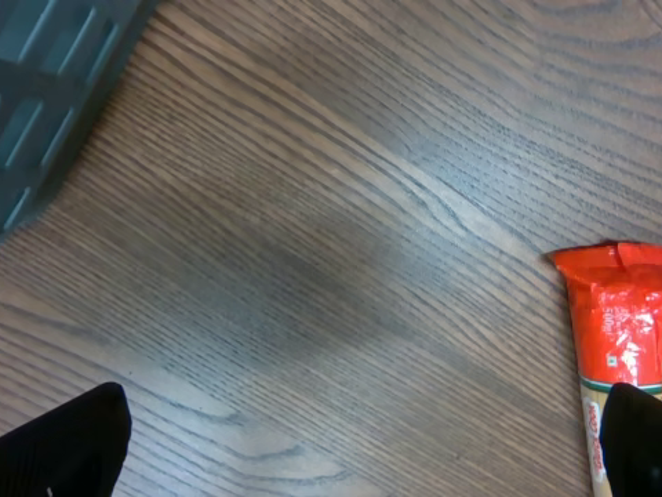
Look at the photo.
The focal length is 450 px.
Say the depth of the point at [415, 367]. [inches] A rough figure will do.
About 10 in
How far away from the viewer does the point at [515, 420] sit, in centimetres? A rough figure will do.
About 25 cm
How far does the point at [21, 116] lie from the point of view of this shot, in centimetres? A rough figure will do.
About 18 cm
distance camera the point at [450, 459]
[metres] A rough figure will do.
About 0.25 m
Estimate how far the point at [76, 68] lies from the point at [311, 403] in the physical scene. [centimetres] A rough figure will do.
About 19 cm
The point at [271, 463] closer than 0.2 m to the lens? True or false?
False
